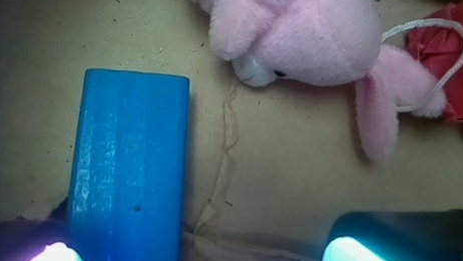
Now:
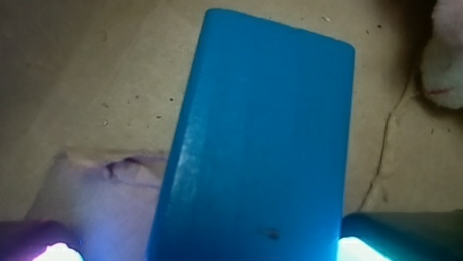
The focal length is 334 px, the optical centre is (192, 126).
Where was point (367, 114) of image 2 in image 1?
[208, 109]
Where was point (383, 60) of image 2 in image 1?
[209, 67]
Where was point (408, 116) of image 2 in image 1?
[237, 99]
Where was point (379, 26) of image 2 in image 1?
[202, 44]
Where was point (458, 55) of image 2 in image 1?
[243, 58]
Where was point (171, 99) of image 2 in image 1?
[71, 146]
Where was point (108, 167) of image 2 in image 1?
[50, 207]
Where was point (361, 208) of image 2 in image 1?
[222, 172]
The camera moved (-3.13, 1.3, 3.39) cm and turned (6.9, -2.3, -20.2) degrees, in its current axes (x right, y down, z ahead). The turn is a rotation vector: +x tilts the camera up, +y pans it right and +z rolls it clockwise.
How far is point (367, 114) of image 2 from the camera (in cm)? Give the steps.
In image 1: (208, 109)
Lens distortion: small
Corrected for the turn = (208, 109) rotated by (-6.9, 2.3, 20.2) degrees = (219, 157)
Parallax in x = 219 - 367 = -148 px
Pixels from centre = 219 - 192 = 27 px
Depth = (focal length * move right - pixels from centre * move ahead) / parallax = (334 * (-3.13) - 27 * 3.39) / (-148) = (-1045.42 - 91.53) / (-148) = -1136.95 / (-148) = 7.7 cm
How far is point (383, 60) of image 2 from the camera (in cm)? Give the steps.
In image 1: (209, 67)
Lens distortion: too large to triangulate
Depth ~ 7.7 cm
